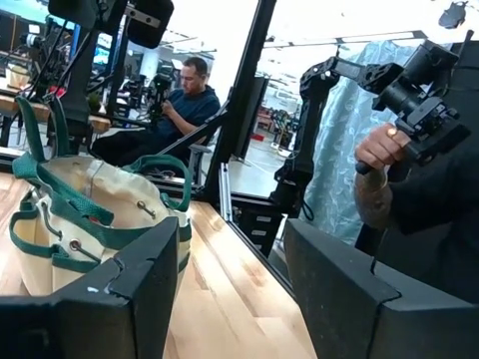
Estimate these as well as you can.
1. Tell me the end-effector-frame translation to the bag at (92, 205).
left: 4.0 inches / down: 2.0 inches / forward: 5.6 inches
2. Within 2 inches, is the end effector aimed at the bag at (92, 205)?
no
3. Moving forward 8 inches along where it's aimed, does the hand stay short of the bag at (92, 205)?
no
